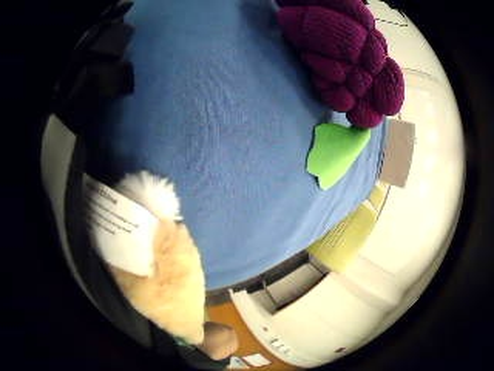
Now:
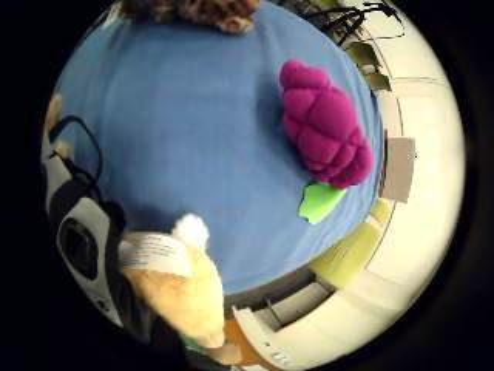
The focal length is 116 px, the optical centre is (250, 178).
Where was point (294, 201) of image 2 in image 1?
[301, 149]
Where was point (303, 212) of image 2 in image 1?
[312, 167]
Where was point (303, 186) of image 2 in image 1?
[312, 125]
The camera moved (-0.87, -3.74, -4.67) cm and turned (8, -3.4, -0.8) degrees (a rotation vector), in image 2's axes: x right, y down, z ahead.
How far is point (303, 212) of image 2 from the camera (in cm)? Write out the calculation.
Match in image 1: (312, 167)
Lens distortion: small
Without the rotation = (312, 167) rotated by (-8, 3.4, 0.8) degrees = (321, 184)
Disparity in y = 184 − 212 = -28 px
Pixels from centre = 184 − 178 = 6 px
Depth = (focal length × move down − pixels from centre × move ahead) ÷ disparity = (116 × (-3.74) − 6 × (-4.67)) ÷ (-28) = (-433.84 − (-28.02)) ÷ (-28) = -405.82 ÷ (-28) = 14.5 cm
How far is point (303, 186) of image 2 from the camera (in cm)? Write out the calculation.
Match in image 1: (312, 125)
Lens distortion: too large to triangulate
Depth by eye ≈ 12.7 cm
